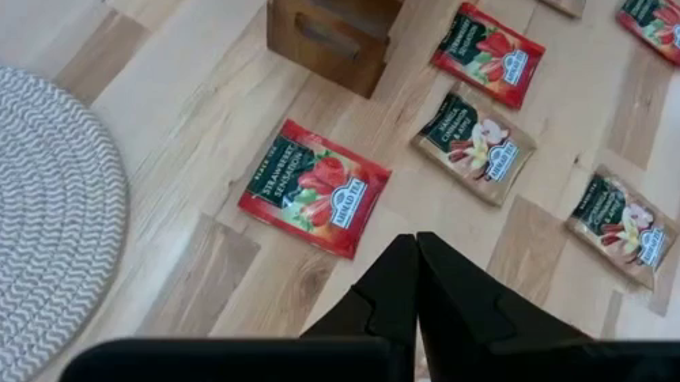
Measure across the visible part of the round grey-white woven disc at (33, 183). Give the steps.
Physical span: about 16.1 cm
Endpoints: (33, 76), (33, 374)
Apparent span = 374 - 76 = 298 px
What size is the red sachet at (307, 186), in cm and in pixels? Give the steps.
Physical span: about 7.5 cm
Endpoints: (261, 163), (369, 217)
Apparent span = sqrt((369 - 261)^2 + (217 - 163)^2) = 121 px
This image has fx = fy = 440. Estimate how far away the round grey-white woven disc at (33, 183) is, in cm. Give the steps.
Depth = focal length * physical span / apparent span = 440 * 16.1 / 298 = 23.8 cm
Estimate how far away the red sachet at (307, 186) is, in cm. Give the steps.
Depth = focal length * physical span / apparent span = 440 * 7.5 / 121 = 27.3 cm
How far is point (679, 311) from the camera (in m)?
0.309
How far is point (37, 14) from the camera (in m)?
0.269
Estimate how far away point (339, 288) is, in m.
0.262
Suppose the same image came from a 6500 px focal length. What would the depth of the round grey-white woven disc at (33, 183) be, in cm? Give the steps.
Depth = focal length * physical span / apparent span = 6500 * 16.1 / 298 = 351.2 cm
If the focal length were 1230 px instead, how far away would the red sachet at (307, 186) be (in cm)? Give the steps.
Depth = focal length * physical span / apparent span = 1230 * 7.5 / 121 = 76.2 cm
